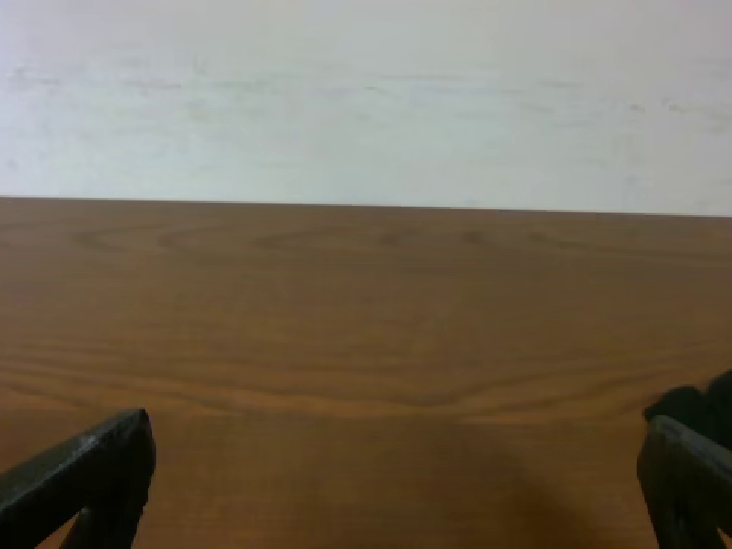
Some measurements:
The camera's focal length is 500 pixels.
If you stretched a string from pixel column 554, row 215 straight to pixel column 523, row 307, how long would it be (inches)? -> That's roughly 8.3 inches.
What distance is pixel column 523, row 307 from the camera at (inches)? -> Somewhere near 16.8 inches.
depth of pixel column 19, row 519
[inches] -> It's 2.6 inches away.
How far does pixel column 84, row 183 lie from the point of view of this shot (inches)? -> Its depth is about 25.1 inches.
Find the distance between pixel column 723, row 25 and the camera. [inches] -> 19.0 inches or so.
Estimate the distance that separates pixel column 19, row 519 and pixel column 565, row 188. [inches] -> 24.0 inches
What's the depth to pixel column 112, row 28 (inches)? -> 21.3 inches, roughly.
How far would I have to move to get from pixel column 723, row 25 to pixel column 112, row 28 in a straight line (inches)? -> Somewhere around 25.3 inches.
